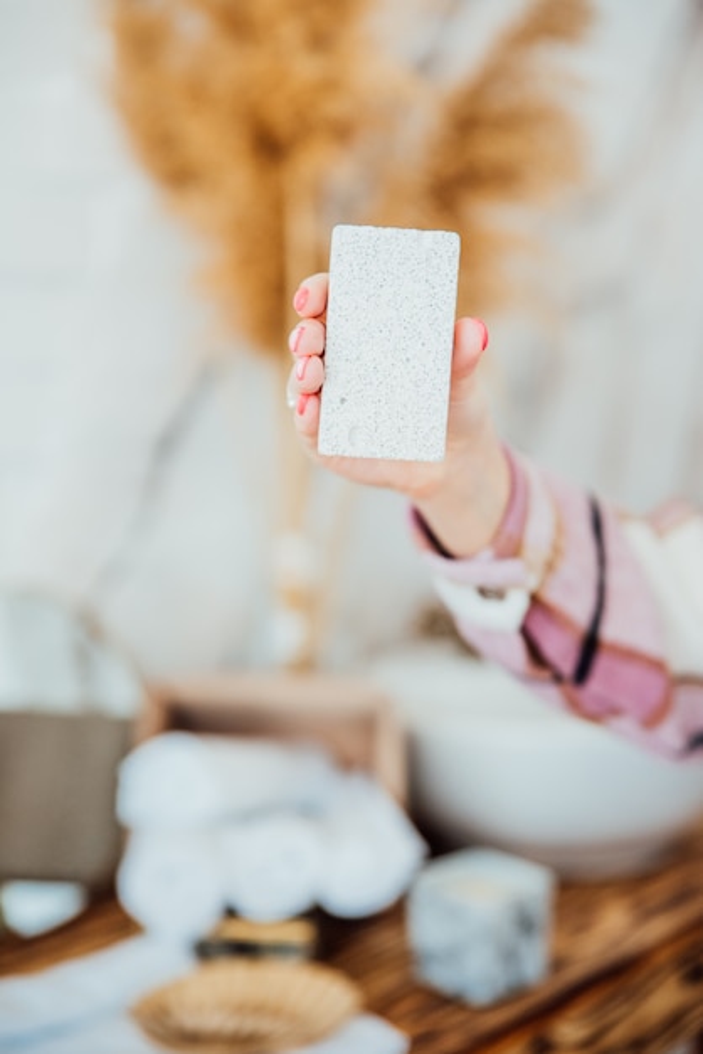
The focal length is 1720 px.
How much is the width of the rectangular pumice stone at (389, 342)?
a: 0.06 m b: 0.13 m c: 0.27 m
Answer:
a: 0.06 m
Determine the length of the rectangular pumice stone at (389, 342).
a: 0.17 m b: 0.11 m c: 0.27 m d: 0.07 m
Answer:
b: 0.11 m
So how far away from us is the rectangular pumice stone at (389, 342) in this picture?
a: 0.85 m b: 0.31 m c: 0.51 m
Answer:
a: 0.85 m
